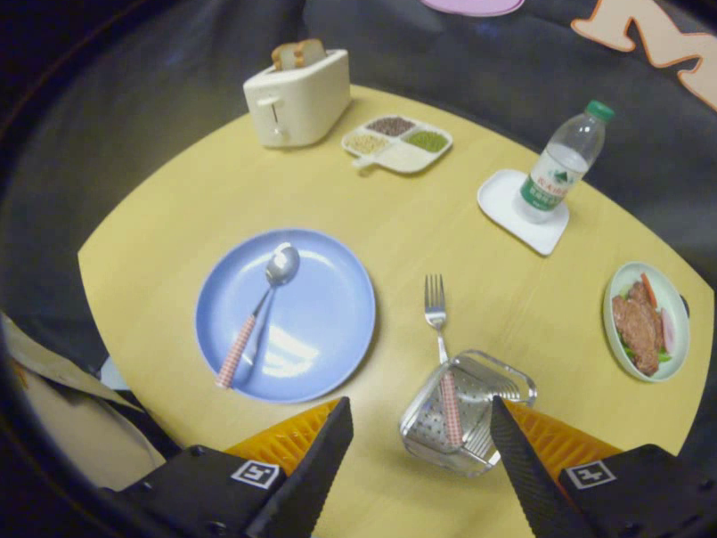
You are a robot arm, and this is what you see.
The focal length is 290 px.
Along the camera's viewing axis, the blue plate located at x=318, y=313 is 32 cm out.
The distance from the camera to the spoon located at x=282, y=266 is 35 cm.
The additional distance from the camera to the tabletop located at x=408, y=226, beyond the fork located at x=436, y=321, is 8 cm.
